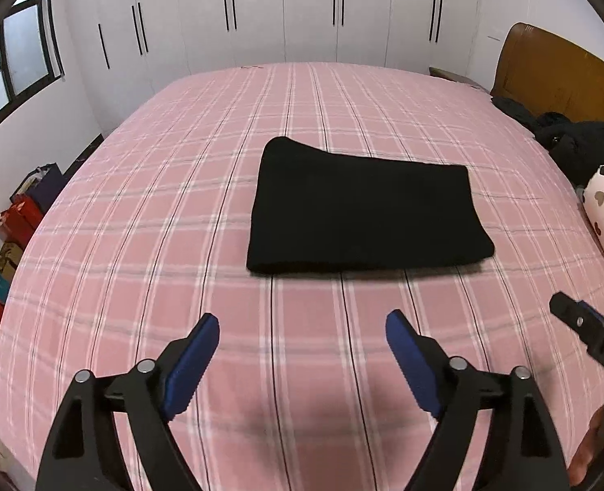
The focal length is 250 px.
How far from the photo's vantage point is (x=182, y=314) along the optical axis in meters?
0.267

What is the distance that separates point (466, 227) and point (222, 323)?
1.073 ft

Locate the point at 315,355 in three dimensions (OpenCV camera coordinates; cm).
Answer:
(1.4, 11.2, 23.6)

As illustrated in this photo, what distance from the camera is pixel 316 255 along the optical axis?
0.881 ft

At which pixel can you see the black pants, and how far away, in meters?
(366,210), 0.292 meters

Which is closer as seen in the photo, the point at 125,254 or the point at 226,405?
the point at 226,405

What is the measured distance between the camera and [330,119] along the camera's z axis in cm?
56.6

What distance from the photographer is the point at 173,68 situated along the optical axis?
148.1 centimetres

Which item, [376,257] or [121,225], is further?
[121,225]

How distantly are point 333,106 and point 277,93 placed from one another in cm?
20.9

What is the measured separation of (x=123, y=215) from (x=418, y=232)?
0.482m

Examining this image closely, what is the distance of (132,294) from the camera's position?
0.281 meters

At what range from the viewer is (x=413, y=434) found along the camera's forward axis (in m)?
0.177

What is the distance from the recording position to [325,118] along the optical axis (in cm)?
57.2

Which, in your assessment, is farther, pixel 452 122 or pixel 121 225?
pixel 452 122

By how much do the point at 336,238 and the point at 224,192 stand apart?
0.736ft

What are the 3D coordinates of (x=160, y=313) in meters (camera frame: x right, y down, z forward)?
(-0.176, 0.083, 0.267)

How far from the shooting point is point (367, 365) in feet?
0.749
